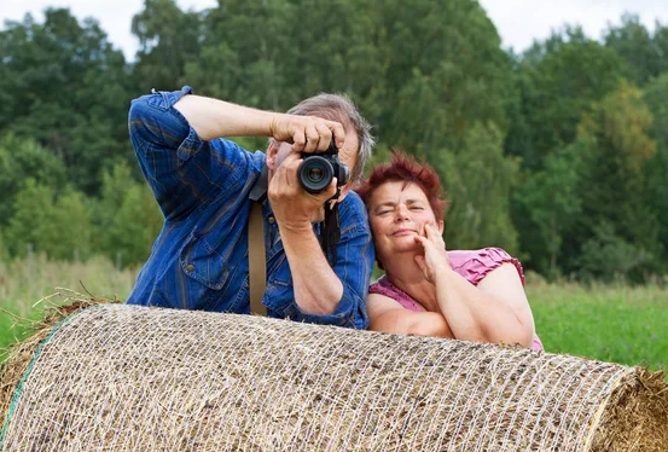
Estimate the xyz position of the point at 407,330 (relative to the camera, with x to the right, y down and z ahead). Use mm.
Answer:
(293, 415, 4019)

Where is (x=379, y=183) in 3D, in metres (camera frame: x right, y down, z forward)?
(0.20, -0.19, 4.46)

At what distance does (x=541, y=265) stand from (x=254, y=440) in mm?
46133

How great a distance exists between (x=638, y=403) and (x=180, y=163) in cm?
189

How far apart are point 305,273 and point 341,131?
558mm

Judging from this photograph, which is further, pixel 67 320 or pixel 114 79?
pixel 114 79

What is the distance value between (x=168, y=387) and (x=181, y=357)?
0.13m

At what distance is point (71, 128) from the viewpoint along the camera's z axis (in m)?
46.6

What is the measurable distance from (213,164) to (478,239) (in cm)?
3486

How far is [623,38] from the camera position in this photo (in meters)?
68.3

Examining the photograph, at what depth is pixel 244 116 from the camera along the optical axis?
12.6 feet

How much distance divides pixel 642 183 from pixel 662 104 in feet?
18.5

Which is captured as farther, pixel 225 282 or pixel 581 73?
pixel 581 73

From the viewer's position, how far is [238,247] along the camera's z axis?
13.5ft

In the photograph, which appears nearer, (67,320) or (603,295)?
(67,320)

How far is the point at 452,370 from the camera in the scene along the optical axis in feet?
9.96

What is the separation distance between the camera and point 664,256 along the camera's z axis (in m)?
49.6

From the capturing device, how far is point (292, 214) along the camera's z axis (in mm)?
3722

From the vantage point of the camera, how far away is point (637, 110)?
48.9m

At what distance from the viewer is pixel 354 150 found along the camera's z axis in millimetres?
4210

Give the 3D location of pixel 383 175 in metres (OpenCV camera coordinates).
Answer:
(0.22, -0.22, 4.47)

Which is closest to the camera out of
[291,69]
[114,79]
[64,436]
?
[64,436]

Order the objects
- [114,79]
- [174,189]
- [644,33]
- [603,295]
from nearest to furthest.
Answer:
[174,189], [603,295], [114,79], [644,33]
